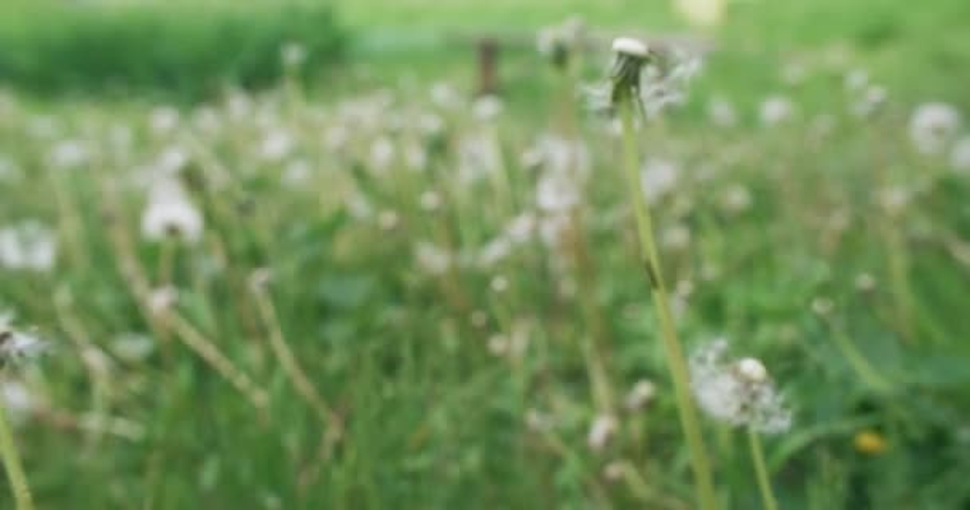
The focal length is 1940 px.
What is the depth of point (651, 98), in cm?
56.7
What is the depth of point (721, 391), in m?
0.617
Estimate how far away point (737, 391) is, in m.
0.613
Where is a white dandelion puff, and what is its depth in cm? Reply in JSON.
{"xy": [737, 391], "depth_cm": 61.3}
